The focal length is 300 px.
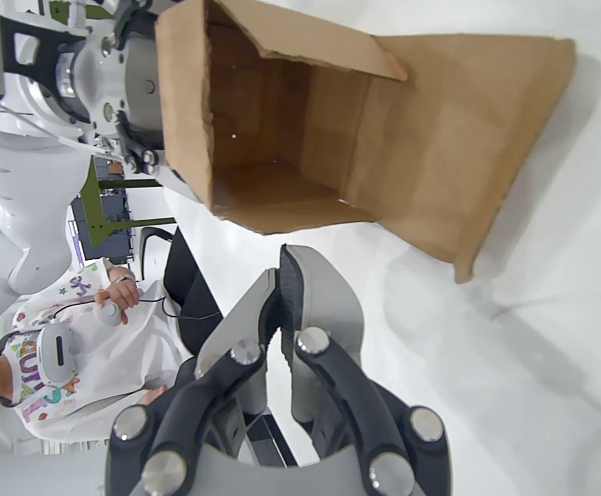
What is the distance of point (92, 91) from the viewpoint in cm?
19.9

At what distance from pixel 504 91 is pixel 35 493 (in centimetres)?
55.8

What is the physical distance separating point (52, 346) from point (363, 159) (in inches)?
36.30

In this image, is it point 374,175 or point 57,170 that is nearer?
point 374,175

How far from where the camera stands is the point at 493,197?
0.342 feet

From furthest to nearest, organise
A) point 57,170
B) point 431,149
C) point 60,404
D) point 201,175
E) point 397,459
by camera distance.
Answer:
point 60,404 → point 57,170 → point 201,175 → point 431,149 → point 397,459

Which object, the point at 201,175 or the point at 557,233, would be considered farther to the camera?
the point at 201,175

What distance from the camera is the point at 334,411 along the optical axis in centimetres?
7.2

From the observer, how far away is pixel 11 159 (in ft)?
0.934

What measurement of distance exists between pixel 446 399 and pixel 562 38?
146mm

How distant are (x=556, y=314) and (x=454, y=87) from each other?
0.290ft

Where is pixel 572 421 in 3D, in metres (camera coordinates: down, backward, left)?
(0.060, -0.095, -0.095)

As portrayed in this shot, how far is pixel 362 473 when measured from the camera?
0.191 ft

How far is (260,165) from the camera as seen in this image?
7.73 inches

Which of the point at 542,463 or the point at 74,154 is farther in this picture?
the point at 74,154

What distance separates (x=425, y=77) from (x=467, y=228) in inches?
2.45

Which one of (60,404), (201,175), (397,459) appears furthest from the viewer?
(60,404)

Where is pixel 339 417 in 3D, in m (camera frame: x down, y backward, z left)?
(0.041, -0.070, -0.009)

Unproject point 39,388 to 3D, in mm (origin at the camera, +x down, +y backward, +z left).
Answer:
(356, -702, 667)

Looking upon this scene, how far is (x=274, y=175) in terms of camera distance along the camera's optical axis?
18.6 cm

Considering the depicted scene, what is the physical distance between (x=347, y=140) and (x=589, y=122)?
0.100 metres

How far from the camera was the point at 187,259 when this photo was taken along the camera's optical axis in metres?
0.804

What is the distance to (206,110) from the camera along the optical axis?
0.421 feet
